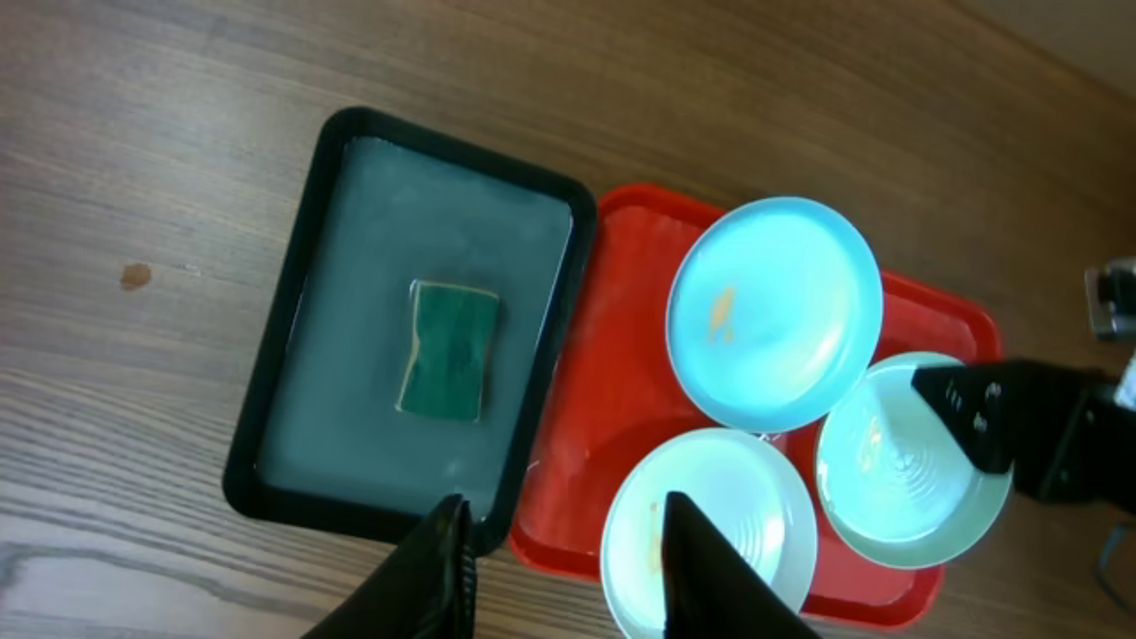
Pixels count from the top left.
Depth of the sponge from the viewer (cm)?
Roughly 38.7 cm.
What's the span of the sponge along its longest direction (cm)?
9.0 cm or so.
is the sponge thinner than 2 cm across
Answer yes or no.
No
